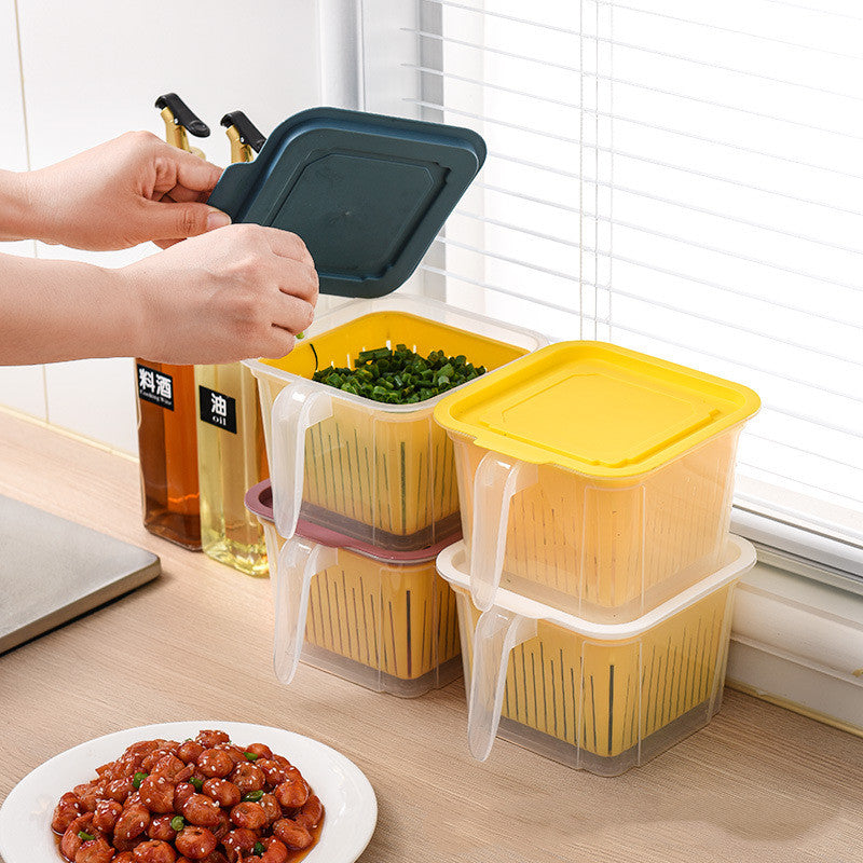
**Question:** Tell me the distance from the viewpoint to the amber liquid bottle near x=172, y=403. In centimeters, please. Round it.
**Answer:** 159

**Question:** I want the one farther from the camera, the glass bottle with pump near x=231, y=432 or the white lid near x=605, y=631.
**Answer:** glass bottle with pump

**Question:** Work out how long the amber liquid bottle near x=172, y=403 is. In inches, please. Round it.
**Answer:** 13

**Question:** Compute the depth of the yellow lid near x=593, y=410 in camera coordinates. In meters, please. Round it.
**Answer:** 1.36

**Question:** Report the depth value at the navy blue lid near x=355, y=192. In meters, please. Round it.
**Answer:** 1.38

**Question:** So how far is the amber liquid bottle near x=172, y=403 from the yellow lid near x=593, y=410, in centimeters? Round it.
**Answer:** 36

